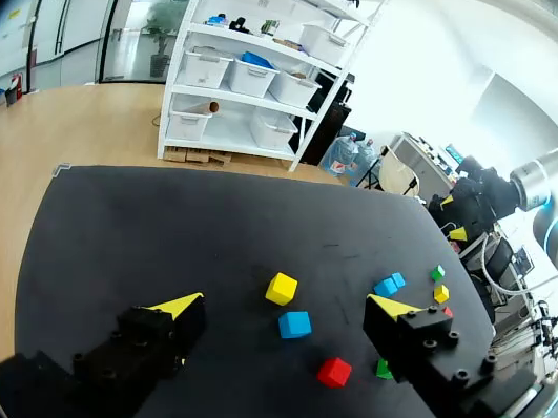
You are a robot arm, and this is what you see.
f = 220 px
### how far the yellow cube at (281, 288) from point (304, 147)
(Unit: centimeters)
167 cm

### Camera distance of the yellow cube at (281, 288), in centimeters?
27 cm

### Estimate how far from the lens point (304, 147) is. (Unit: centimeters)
181 cm

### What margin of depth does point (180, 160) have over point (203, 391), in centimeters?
133 cm

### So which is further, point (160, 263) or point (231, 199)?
point (231, 199)

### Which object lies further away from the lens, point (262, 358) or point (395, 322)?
point (262, 358)

